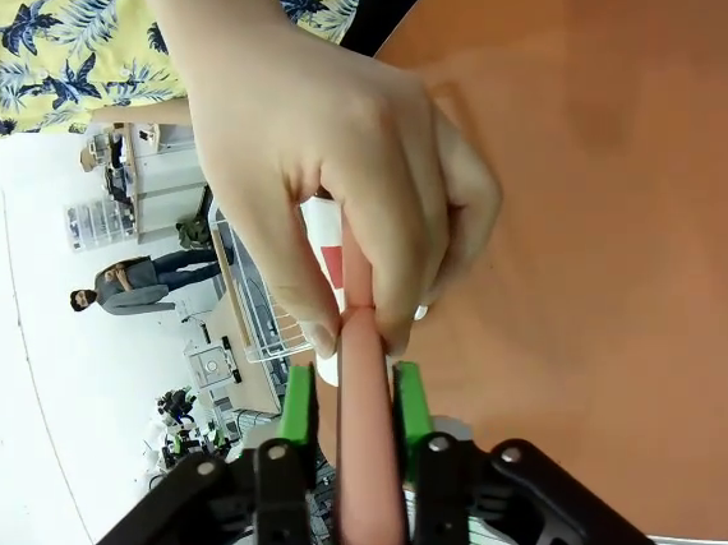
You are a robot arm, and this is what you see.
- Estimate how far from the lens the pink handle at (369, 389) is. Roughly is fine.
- The pink handle at (369, 389) sits about 14 centimeters away.
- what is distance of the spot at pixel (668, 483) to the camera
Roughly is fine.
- Close to 32 centimeters.
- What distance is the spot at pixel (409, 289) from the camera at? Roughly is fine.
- Estimated at 18 centimeters.
